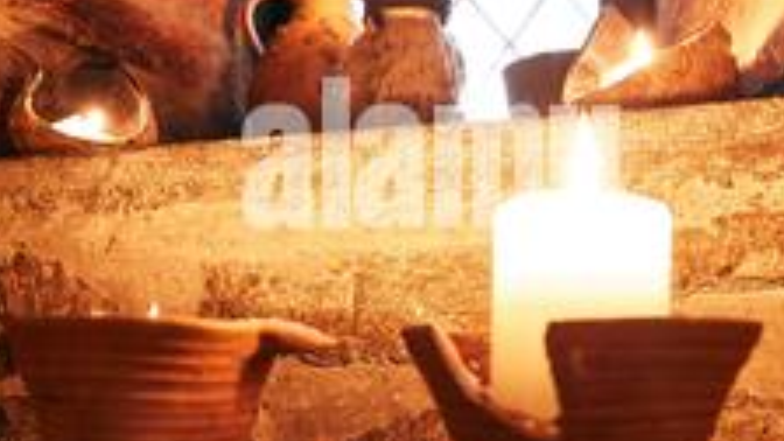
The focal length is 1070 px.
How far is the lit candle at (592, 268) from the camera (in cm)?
57.6
